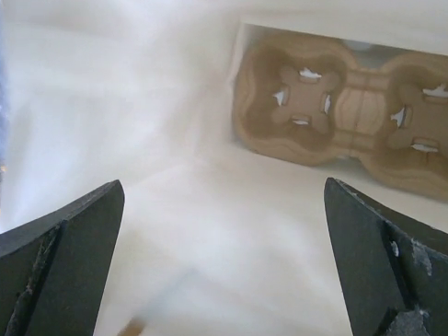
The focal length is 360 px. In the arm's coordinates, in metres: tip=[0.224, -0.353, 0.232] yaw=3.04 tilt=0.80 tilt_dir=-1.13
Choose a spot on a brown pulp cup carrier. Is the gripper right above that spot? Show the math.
Brown pulp cup carrier: at (427, 121)
Going straight down, the gripper lands at: (326, 123)
Gap right in the image: about 0.076 m
Gap up in the image: about 0.002 m
Image right, in the arm's axes = (cos(yaw), sin(yaw)) = (cos(3.04), sin(3.04)) = (-0.995, 0.101)
Image up, in the arm's axes = (-sin(yaw), cos(yaw)) = (-0.101, -0.995)
Move = gap right * image right + gap up * image up = 0.076 * (-0.995, 0.101) + 0.002 * (-0.101, -0.995) = (-0.076, 0.006) m
New position = tip + move = (0.224, -0.353) + (-0.076, 0.006) = (0.148, -0.347) m
Length of the move = sqrt((-0.076)^2 + 0.006^2) = 0.076 m
Lined up (within 0.02 m)? 0.076 >= 0.02, so no
